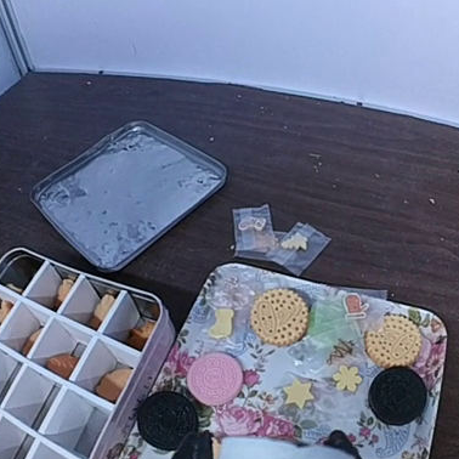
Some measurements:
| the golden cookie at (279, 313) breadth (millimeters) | 46 |
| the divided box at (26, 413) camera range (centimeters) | 26 |
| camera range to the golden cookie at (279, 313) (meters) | 0.33 |
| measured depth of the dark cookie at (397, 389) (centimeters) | 29 |
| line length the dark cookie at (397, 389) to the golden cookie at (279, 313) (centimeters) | 11 |
